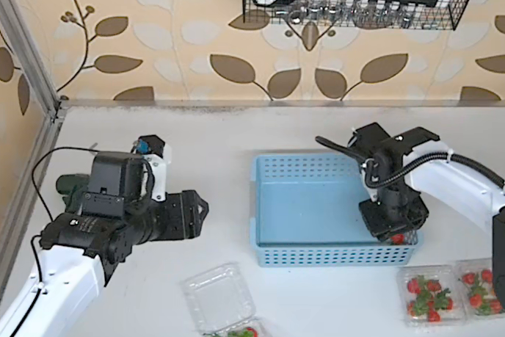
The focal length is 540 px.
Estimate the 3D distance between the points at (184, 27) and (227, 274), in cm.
51.4
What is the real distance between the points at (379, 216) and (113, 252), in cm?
46.7
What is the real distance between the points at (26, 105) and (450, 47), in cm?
93.9
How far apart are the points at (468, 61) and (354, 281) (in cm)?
56.8
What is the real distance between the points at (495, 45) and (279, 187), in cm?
55.1
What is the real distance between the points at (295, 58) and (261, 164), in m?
0.28
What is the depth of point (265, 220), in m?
1.05
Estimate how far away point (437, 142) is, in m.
0.73
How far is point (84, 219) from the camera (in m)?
0.60
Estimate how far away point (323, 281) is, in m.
0.95
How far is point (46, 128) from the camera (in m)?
1.26
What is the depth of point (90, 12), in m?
1.10
